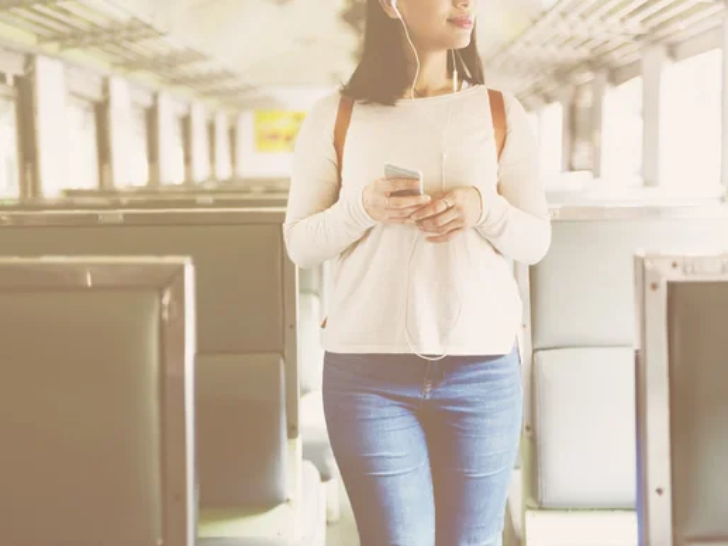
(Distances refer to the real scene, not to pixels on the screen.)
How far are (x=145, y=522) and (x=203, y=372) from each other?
1.48 metres

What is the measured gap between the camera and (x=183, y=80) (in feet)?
58.6

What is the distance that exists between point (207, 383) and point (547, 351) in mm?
1032

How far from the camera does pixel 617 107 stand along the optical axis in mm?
12567

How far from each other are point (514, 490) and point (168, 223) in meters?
1.46

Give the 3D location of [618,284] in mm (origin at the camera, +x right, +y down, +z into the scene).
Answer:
(772, 36, 2654)

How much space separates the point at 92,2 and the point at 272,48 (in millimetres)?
10761

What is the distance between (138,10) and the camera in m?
10.8

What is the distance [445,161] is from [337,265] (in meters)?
0.29

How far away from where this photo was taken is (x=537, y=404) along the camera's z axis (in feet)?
8.57

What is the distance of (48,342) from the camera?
1.17 meters

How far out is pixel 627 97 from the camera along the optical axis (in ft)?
40.1

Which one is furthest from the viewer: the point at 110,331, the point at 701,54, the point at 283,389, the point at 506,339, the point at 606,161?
the point at 606,161

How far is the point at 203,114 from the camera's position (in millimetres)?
21979

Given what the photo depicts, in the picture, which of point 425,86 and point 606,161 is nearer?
point 425,86

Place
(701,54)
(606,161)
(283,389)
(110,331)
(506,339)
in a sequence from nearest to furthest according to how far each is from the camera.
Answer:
(110,331), (506,339), (283,389), (701,54), (606,161)

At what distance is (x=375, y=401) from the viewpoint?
154 cm

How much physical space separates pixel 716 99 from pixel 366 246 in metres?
7.49

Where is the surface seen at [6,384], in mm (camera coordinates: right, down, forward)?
(-486, 152, 1171)

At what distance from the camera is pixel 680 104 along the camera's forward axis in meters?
10.1

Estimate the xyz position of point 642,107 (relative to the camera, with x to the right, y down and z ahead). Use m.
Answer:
(3.44, -2.04, 10.82)

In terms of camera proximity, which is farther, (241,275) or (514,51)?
(514,51)
